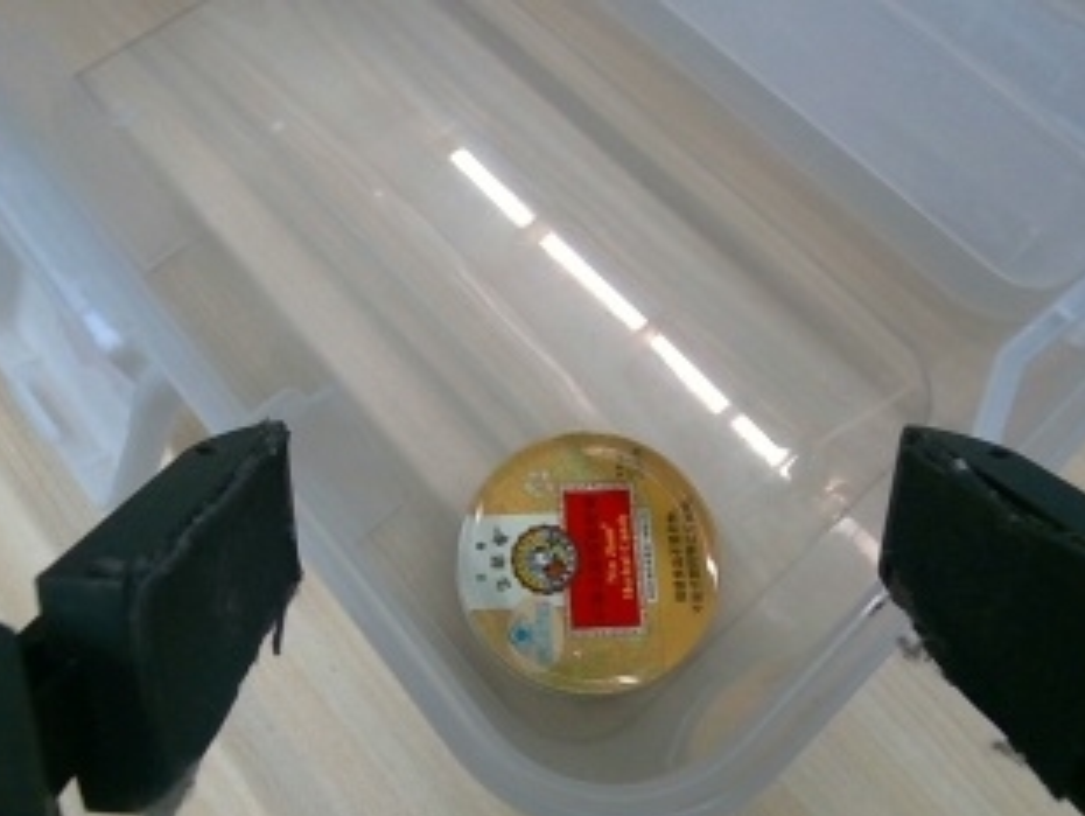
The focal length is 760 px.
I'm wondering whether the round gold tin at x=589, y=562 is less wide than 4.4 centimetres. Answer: no
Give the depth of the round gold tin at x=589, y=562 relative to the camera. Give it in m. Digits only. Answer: 0.197
